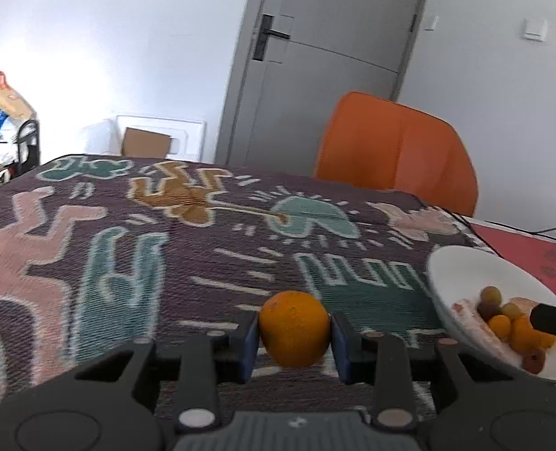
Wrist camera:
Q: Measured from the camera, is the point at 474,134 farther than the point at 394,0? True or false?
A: false
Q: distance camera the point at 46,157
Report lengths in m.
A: about 1.483 m
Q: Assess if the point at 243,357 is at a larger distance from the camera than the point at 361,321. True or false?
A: false
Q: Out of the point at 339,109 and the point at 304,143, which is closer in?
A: the point at 339,109
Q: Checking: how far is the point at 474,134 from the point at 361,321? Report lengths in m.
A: about 1.159 m
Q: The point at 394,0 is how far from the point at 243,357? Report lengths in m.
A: about 1.873 m
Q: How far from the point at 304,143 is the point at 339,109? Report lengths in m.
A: about 0.997 m
